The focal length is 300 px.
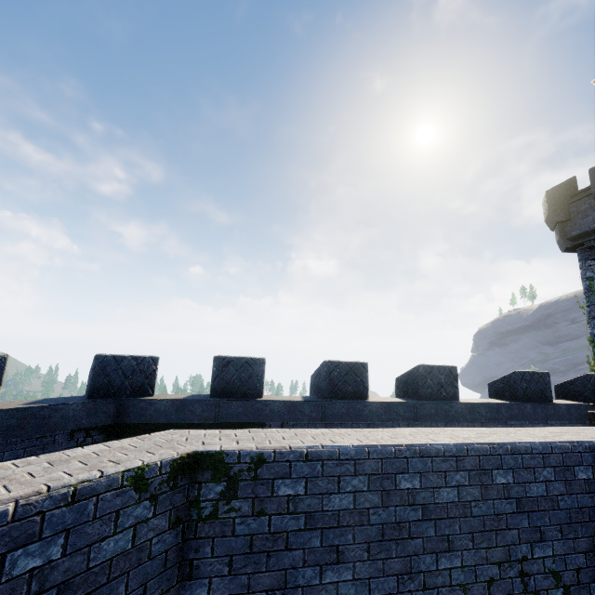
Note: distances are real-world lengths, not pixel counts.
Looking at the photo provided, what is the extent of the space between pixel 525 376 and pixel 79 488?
11.8 metres

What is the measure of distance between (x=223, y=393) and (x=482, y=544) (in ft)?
18.8

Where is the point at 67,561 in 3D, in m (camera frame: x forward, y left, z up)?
(2.36, 1.83, -2.09)

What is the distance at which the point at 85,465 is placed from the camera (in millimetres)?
2797

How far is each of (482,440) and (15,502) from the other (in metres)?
5.32

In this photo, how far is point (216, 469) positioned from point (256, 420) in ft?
13.4

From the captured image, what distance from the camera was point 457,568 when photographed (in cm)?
382

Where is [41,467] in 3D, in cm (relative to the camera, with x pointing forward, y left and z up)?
(271, 233, -155)

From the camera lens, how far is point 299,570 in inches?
135

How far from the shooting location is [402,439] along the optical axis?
168 inches

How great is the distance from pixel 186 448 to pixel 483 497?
4.02 meters

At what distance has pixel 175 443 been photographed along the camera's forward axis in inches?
141

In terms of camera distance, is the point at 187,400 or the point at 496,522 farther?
the point at 187,400

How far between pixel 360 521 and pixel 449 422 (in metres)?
6.06

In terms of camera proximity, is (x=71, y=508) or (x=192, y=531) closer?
(x=71, y=508)

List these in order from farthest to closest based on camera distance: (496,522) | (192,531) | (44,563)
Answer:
(496,522)
(192,531)
(44,563)

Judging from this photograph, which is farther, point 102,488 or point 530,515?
point 530,515

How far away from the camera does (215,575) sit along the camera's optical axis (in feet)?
10.6

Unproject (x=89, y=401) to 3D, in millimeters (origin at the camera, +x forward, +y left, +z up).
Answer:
(6277, 4384, -2187)

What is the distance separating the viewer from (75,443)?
6023 millimetres

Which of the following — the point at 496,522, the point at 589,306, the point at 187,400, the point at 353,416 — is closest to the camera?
the point at 496,522

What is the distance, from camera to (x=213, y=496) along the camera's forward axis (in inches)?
133

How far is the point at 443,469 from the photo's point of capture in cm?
403
